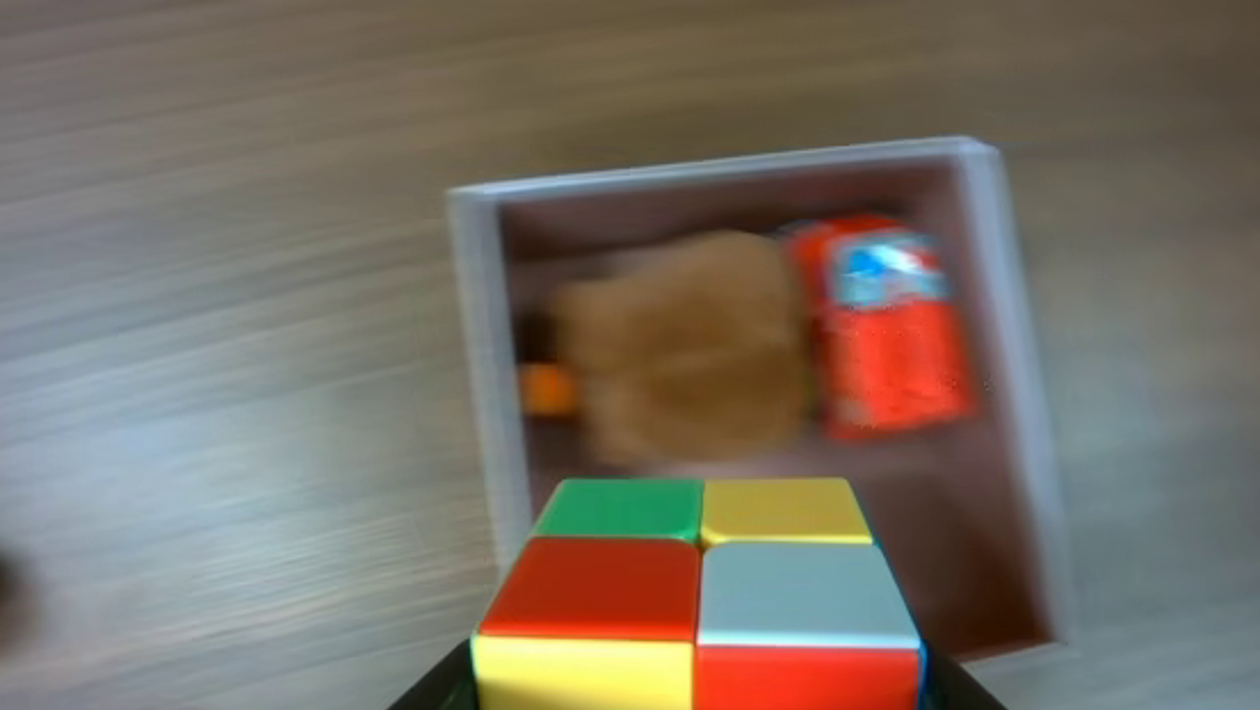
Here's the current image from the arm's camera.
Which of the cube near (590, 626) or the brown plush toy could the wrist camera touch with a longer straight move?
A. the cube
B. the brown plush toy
B.
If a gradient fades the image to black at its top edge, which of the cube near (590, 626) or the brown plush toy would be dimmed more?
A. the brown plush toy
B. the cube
A.
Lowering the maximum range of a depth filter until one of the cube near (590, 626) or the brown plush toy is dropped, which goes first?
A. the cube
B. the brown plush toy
B.
